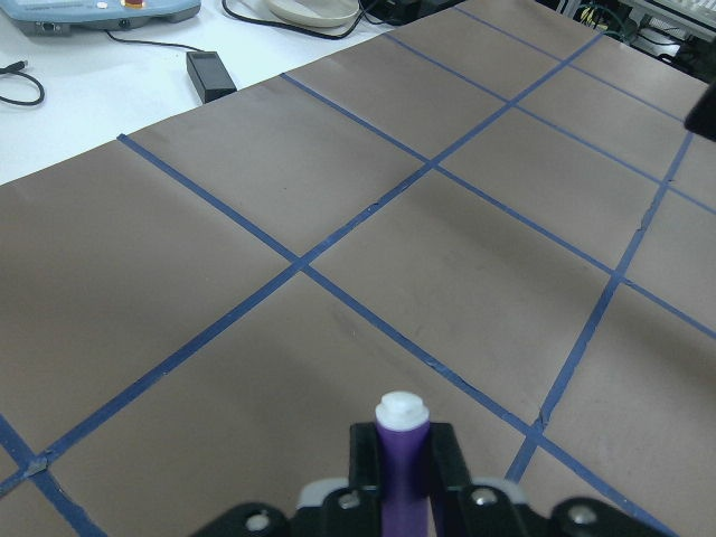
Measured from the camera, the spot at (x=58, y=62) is 0.708 meters away.
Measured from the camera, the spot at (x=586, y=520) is 0.102 meters away.
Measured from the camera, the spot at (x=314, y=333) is 0.418 meters away.
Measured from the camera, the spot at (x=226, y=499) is 0.322 meters away.
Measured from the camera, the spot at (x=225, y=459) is 0.338 meters away.
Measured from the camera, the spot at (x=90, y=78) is 0.696 meters away.
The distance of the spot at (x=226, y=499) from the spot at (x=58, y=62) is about 0.665 meters.
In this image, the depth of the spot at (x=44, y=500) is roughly 0.300 meters.
